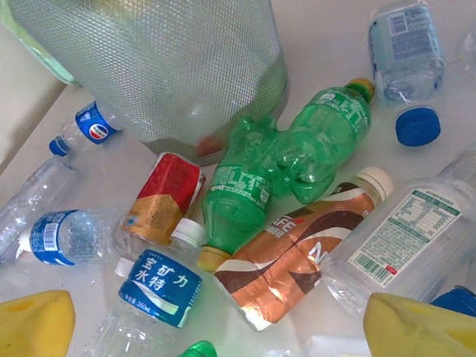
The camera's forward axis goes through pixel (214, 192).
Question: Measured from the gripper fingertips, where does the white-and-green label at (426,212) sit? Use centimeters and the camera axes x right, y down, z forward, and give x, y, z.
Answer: (13.2, -2.1, 10.9)

